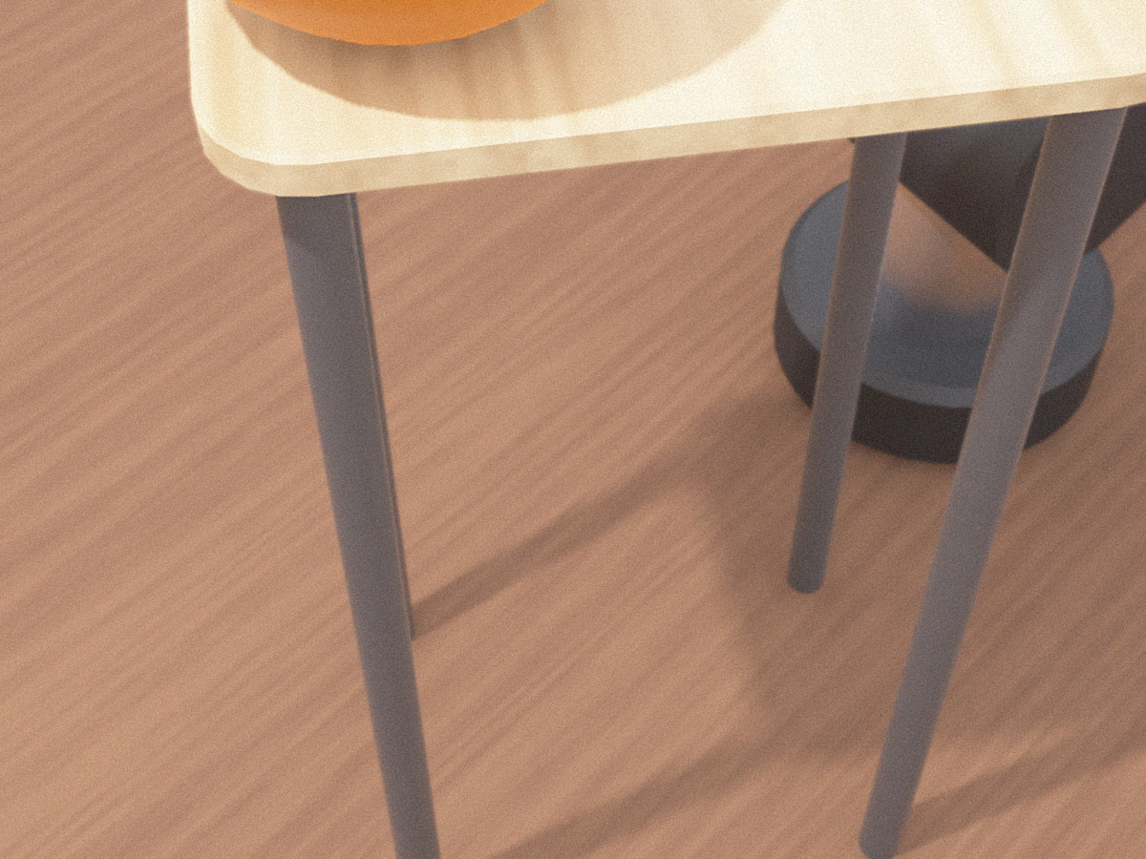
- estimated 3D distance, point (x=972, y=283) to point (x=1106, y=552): 4 in
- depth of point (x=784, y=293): 22 in
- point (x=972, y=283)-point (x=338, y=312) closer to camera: point (x=338, y=312)
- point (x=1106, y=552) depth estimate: 21 in
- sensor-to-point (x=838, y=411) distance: 18 in
